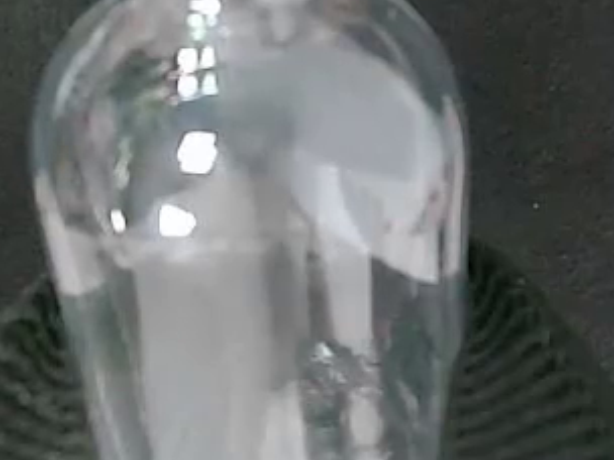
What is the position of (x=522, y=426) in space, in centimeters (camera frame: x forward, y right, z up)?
(9.8, 2.3, -2.0)

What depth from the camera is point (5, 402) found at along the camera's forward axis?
102 millimetres

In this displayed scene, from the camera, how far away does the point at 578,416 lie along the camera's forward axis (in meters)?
0.098

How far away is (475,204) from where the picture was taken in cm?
19.9

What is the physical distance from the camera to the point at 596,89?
186mm

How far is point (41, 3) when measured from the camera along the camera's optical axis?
0.170m

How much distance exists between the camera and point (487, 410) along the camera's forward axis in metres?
0.101

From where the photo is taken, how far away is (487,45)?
180 millimetres

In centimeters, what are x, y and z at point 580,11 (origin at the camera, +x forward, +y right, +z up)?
(17.7, 5.4, 4.3)

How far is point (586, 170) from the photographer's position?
0.642 ft

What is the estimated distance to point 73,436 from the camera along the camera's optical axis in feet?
0.332

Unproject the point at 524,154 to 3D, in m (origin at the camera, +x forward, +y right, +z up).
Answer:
(0.193, 0.046, 0.016)
